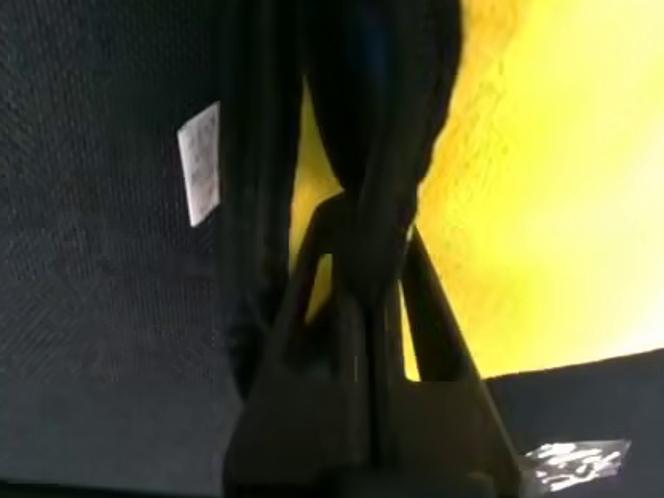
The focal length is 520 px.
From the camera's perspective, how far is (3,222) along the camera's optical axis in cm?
11.7

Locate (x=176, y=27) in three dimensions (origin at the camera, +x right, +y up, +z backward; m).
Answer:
(-0.033, 0.047, -0.109)

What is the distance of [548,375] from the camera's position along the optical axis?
201 mm

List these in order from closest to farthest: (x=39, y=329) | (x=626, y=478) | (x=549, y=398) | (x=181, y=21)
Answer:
(x=181, y=21) < (x=39, y=329) < (x=549, y=398) < (x=626, y=478)

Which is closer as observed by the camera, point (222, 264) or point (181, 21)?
point (181, 21)

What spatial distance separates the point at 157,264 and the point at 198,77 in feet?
0.16

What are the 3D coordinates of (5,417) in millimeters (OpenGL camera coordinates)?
(-93, -48, -140)

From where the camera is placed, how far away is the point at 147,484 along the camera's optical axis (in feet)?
0.55

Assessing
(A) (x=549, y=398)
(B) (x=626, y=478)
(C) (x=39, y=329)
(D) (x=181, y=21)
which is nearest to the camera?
(D) (x=181, y=21)

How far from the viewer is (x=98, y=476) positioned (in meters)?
0.16

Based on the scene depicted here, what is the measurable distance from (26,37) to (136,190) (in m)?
0.04

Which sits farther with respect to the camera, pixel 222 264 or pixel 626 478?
pixel 626 478

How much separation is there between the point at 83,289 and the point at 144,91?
5.3 cm

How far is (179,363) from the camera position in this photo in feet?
0.49

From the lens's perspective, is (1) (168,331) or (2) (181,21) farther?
(1) (168,331)

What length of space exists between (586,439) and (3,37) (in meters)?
0.25

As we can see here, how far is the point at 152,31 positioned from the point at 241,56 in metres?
0.02

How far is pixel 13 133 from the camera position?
0.11 metres

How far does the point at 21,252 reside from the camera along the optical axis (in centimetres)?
12.1

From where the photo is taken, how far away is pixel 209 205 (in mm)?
131

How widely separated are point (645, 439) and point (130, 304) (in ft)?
0.78

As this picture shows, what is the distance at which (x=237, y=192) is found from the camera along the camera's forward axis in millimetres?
128

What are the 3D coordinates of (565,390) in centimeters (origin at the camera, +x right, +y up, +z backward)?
(9.3, -5.6, -20.8)
